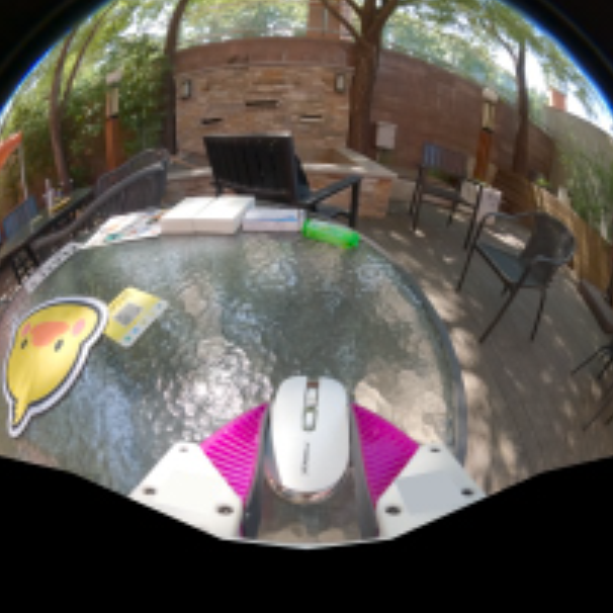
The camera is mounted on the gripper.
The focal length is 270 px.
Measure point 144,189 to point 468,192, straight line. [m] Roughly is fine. 3.04
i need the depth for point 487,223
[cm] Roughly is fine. 286
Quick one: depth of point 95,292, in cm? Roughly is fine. 29
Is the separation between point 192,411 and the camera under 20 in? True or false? True
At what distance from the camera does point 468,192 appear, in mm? 2374
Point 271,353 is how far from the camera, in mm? 243
